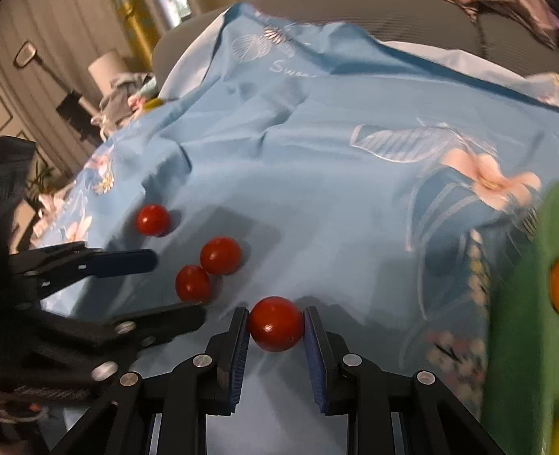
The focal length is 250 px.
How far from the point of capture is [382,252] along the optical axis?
0.153m

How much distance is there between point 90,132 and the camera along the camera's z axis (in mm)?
959

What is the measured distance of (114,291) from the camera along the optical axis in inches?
7.21

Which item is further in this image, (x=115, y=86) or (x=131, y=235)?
(x=115, y=86)

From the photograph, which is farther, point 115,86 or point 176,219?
point 115,86

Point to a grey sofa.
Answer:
[398, 18]

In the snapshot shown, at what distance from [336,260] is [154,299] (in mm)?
142

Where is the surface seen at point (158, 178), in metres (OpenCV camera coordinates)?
(-0.126, -0.053, 0.234)

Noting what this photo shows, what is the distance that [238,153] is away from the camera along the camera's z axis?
23.8 centimetres

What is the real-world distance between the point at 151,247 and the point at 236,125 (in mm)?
154

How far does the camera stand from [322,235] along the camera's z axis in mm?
173

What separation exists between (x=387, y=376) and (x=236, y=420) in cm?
9.3

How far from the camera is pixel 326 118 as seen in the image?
25.6cm

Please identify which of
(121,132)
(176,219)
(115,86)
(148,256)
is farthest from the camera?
(115,86)

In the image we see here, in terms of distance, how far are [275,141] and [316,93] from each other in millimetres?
166

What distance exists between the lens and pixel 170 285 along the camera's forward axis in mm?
178

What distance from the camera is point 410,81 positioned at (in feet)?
1.037

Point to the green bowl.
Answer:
(519, 337)

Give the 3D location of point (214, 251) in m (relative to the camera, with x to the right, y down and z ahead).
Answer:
(-0.043, 0.016, 0.161)
